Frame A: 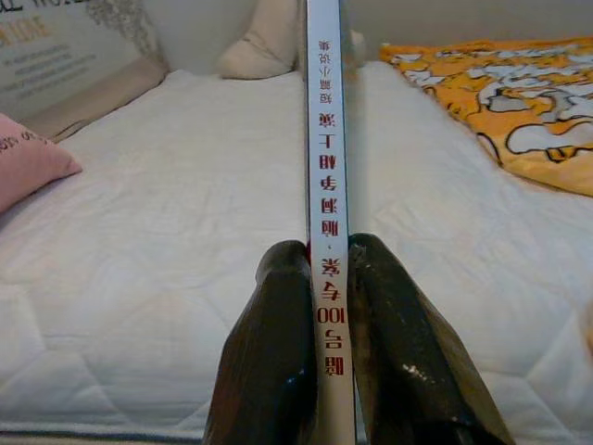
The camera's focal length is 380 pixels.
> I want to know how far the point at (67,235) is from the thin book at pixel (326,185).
47.4cm
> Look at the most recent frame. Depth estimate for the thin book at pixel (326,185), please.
8.7cm
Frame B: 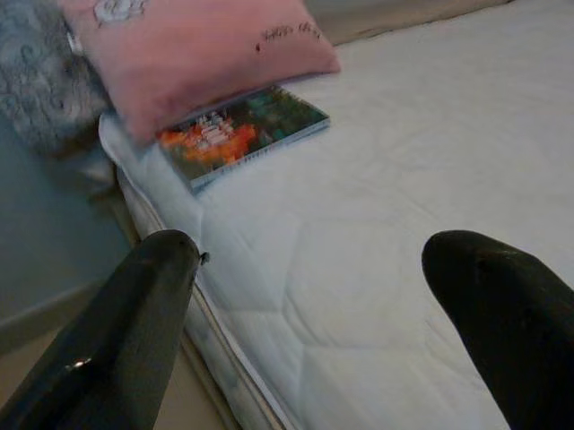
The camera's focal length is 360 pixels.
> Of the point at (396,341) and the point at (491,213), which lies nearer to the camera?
The point at (396,341)
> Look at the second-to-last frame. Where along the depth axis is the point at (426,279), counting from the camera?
36.3cm
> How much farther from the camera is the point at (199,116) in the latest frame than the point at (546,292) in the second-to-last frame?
19.2cm
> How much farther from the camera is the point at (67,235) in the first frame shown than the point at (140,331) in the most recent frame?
39.5cm
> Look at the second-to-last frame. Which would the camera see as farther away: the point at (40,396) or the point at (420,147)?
The point at (420,147)
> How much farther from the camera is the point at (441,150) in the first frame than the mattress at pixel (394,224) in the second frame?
26.6cm
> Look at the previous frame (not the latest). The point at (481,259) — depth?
37.9cm
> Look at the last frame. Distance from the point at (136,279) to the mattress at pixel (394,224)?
28.9cm
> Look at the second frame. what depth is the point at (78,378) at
5.5cm
